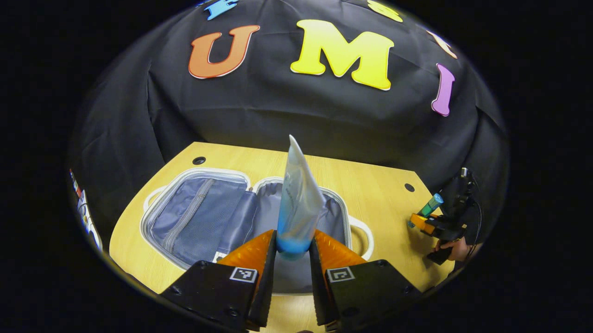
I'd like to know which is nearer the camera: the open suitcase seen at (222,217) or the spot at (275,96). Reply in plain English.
Out of the open suitcase seen at (222,217) and the spot at (275,96), closest to the camera is the open suitcase seen at (222,217).
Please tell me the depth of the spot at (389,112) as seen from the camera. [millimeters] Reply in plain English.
Relative to the camera, the spot at (389,112) sits at a depth of 381 mm.
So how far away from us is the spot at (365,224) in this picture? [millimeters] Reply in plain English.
The camera sees the spot at (365,224) at a depth of 280 mm.
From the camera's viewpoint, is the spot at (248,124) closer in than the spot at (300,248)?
no
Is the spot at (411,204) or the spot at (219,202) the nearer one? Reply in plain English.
Comparing the spot at (411,204) with the spot at (219,202), the nearer to the camera is the spot at (219,202).
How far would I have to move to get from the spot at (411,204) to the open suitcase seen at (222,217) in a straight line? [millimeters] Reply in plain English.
The direct distance between the spot at (411,204) and the open suitcase seen at (222,217) works out to 542 mm.
